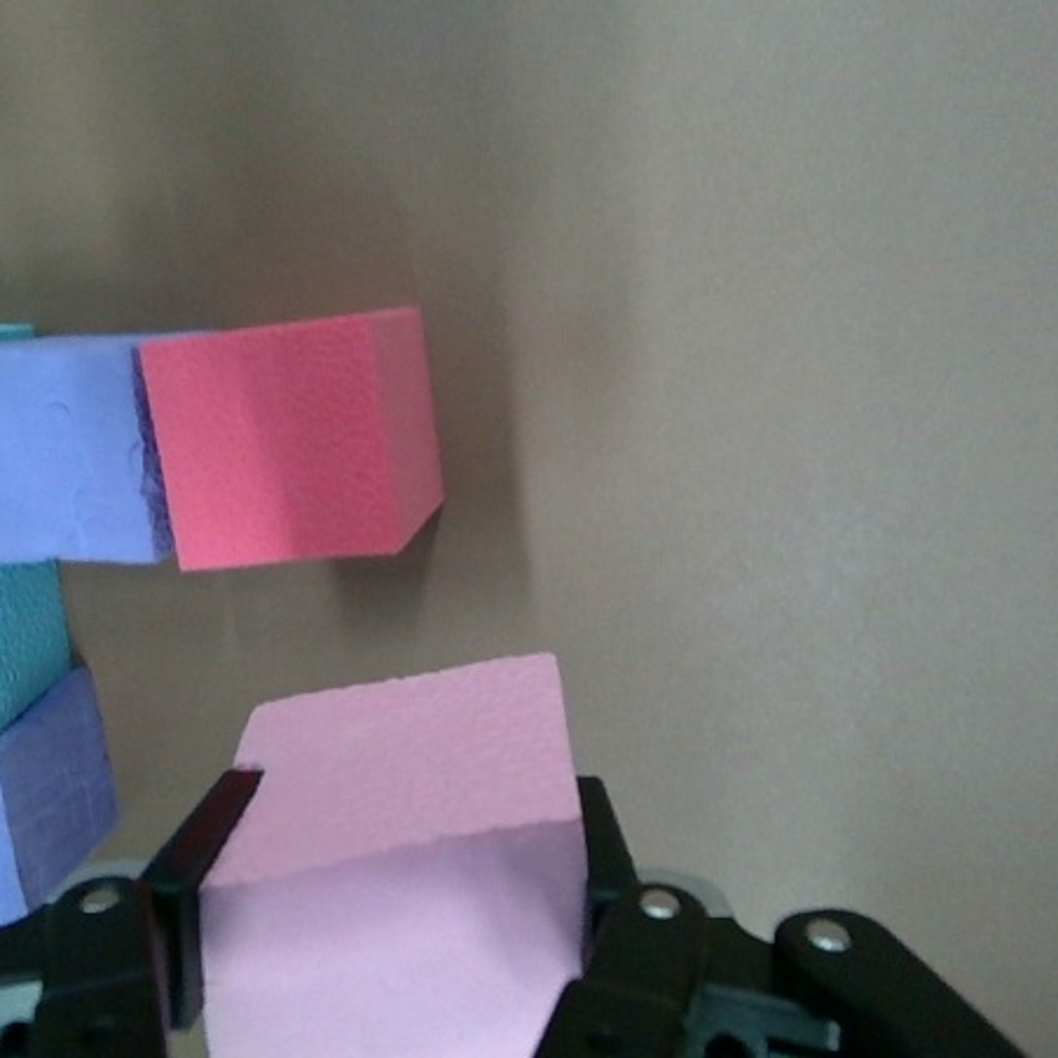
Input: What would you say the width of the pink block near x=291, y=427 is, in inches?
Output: Approximately 2.9 inches.
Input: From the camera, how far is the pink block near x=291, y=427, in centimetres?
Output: Approximately 22.1 centimetres.
